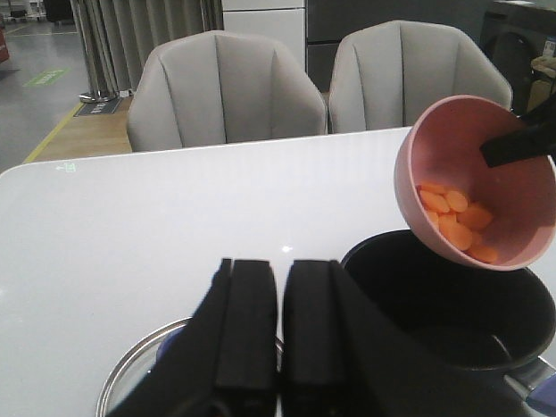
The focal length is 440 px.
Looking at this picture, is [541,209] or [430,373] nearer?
[430,373]

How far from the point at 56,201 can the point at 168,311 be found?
348 millimetres

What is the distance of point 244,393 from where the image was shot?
0.070 metres

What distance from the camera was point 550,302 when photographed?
0.348m

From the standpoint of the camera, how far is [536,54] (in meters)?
1.877

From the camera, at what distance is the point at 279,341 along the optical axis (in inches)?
8.18

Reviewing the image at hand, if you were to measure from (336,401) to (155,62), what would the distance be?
1.116m

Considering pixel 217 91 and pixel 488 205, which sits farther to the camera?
pixel 217 91

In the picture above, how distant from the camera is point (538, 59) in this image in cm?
179.8

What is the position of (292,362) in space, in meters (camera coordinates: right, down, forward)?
(0.003, 0.027, 0.079)

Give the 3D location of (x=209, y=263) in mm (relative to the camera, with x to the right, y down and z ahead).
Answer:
(-87, 70, 559)

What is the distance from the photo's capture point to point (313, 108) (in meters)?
1.079

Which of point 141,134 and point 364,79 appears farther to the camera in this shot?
point 364,79

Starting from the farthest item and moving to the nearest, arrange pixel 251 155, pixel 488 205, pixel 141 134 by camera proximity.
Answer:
1. pixel 141 134
2. pixel 251 155
3. pixel 488 205

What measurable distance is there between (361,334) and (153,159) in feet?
2.679

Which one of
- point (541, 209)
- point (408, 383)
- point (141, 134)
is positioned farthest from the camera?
point (141, 134)

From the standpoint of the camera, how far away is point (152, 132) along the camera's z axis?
103.8cm

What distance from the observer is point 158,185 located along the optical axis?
2.463ft

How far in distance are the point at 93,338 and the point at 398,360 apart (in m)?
0.458

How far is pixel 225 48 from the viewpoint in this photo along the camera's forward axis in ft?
3.681

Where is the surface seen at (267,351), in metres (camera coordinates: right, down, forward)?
(-0.002, 0.025, 0.078)

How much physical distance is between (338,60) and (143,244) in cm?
77.9

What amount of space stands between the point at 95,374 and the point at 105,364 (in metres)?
0.012
